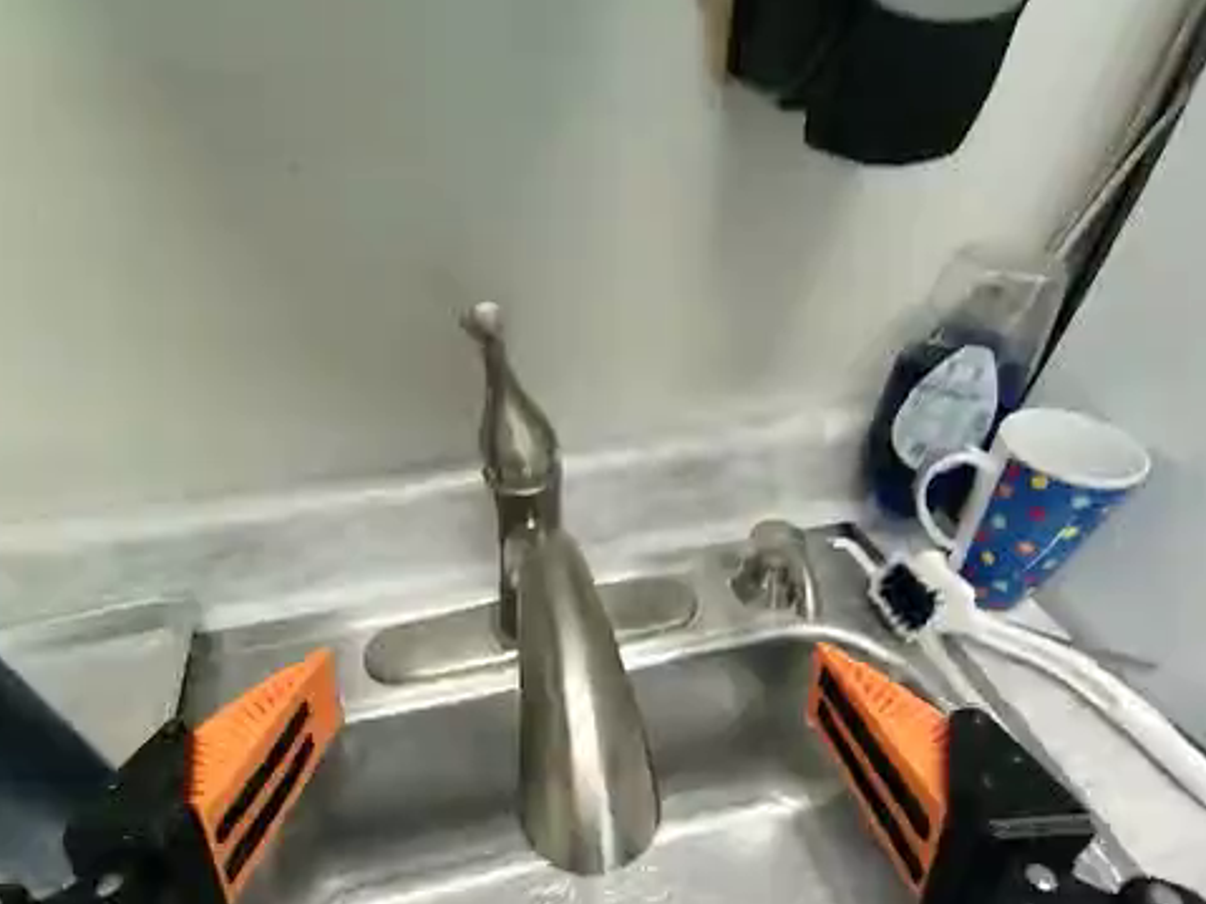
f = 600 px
Of the faucet at (587, 791) and the dotted mug, the one farther from the camera is the dotted mug.
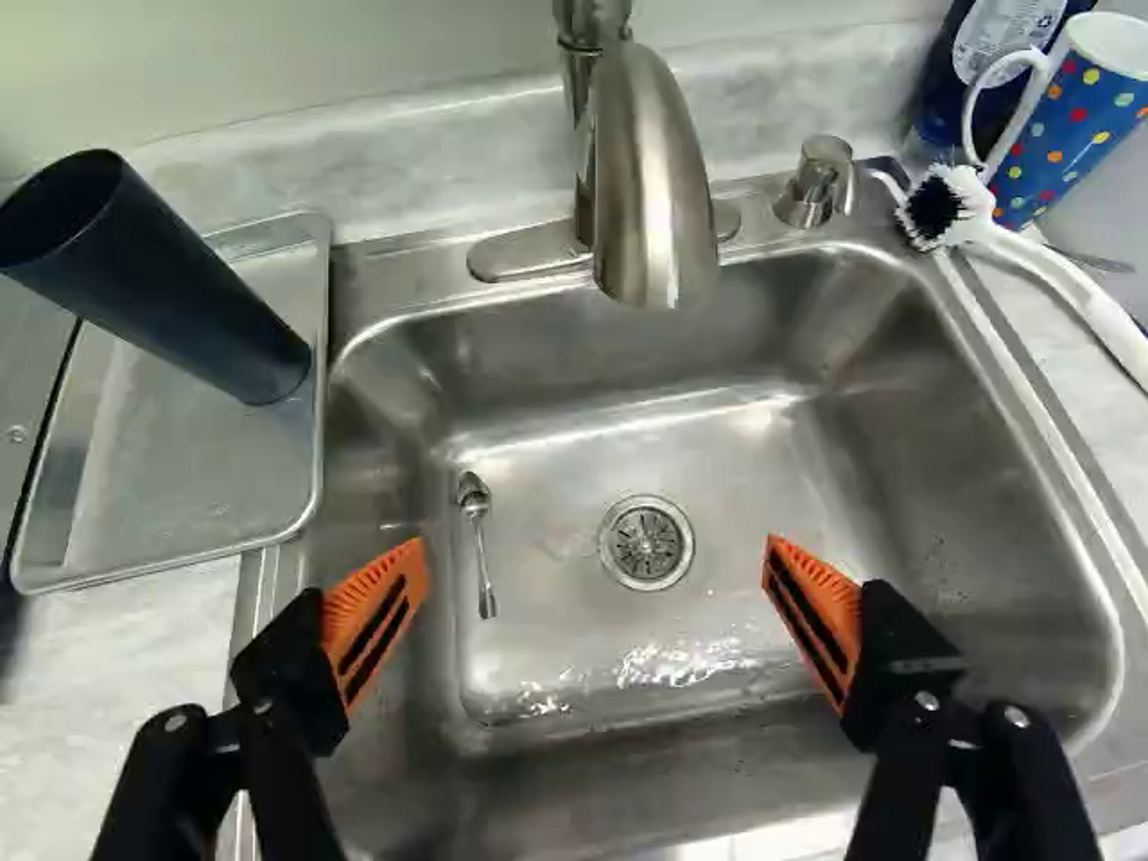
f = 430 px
Of the shallow metal tray and the faucet at (643, 207), the one farther from the camera is the shallow metal tray.
